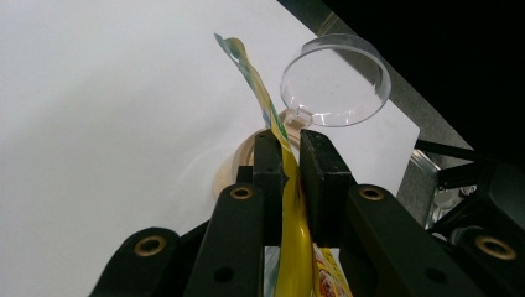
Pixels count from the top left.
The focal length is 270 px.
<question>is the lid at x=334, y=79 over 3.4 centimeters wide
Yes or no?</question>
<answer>Yes</answer>
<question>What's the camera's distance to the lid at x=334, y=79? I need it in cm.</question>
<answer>Somewhere near 19.9 centimeters.</answer>
